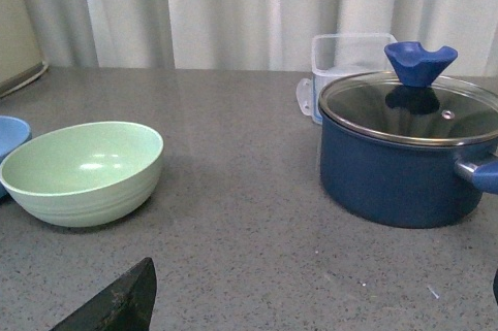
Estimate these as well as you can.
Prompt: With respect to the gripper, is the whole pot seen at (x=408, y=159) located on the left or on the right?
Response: right

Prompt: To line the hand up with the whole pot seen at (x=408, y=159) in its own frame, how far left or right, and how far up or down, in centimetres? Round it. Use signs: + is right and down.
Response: [9, 8]

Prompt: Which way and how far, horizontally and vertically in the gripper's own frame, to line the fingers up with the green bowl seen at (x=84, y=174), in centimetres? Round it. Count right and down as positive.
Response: [-21, 14]

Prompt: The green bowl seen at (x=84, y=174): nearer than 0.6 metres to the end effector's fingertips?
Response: yes

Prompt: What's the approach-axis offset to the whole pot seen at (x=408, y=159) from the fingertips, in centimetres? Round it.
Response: 21

